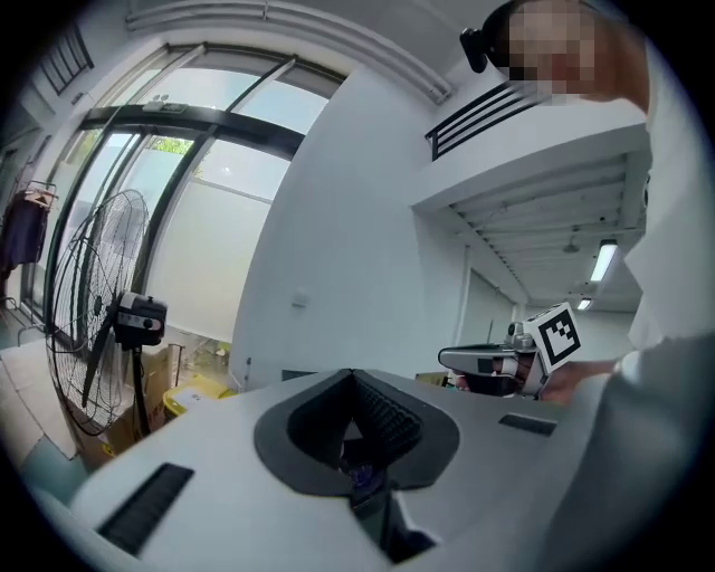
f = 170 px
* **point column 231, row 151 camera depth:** 1.09 m.
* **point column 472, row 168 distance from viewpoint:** 0.98 m.
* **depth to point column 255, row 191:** 1.21 m.
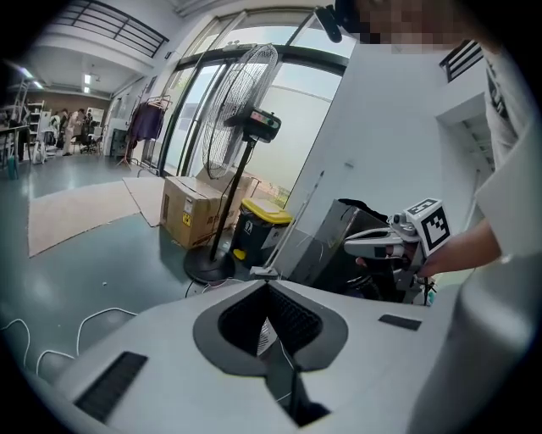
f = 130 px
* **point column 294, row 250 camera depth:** 1.06 m.
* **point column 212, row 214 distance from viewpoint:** 1.03 m.
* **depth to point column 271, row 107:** 1.31 m.
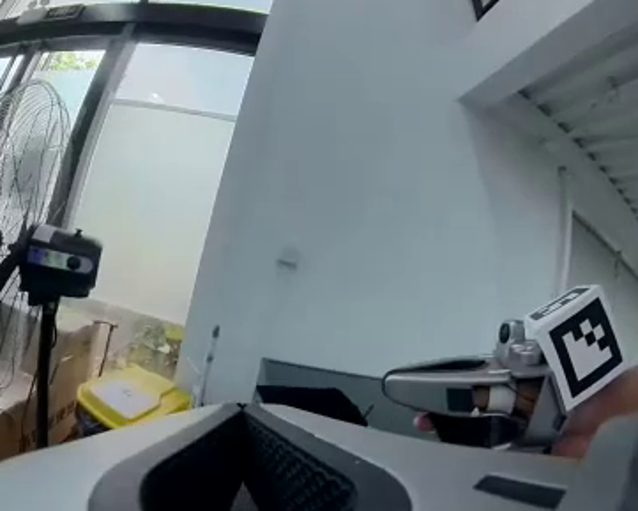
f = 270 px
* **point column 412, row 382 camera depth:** 0.21 m.
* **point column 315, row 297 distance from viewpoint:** 1.18 m.
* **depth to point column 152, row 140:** 1.28 m.
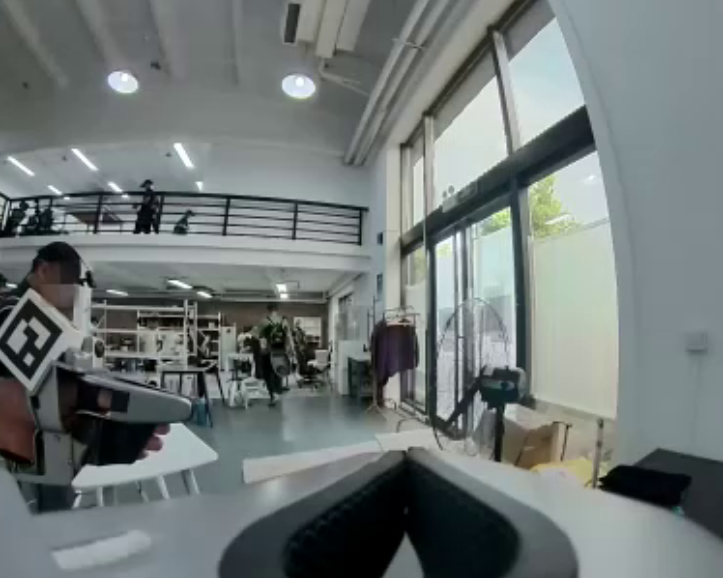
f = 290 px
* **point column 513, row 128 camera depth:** 2.20 m.
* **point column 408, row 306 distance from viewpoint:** 4.24 m.
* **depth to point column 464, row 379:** 2.75 m.
